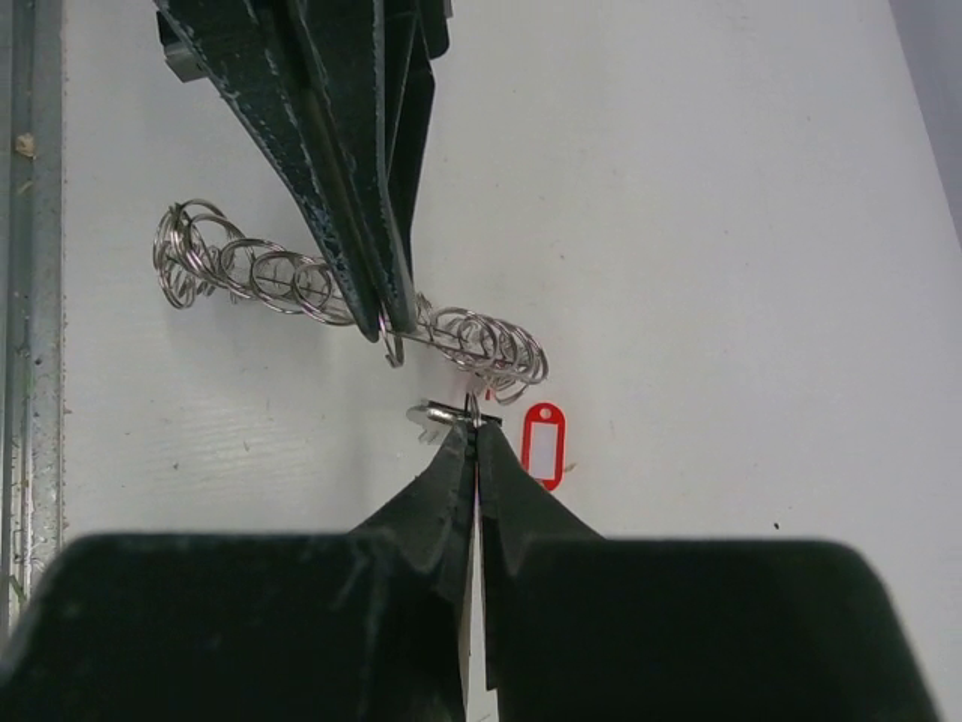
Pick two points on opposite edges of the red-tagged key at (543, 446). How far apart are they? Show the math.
Real span ~ 2.4 cm
Endpoints: (522, 446), (564, 446)
Span in the image = 564 - 522 = 42 px
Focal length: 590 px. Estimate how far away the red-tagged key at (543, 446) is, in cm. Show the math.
Depth = focal length * real span / span in the image = 590 * 2.4 / 42 = 33.7 cm
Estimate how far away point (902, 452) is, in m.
0.442
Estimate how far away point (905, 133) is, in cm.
54.5
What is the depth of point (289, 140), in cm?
12.1
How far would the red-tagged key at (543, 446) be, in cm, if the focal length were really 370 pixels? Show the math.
Depth = focal length * real span / span in the image = 370 * 2.4 / 42 = 21.1 cm
